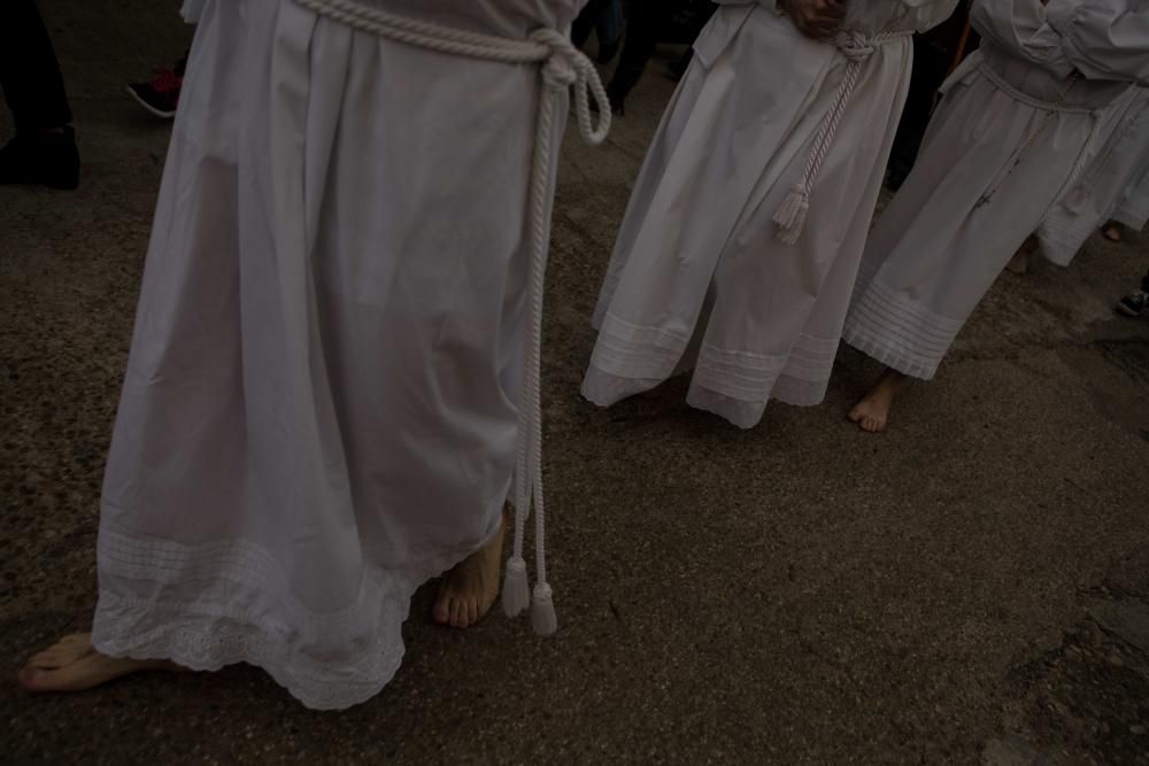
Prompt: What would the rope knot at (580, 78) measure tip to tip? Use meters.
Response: 0.17

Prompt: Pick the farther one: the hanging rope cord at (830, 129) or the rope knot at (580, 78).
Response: hanging rope cord

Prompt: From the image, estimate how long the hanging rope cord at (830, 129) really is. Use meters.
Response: 0.47

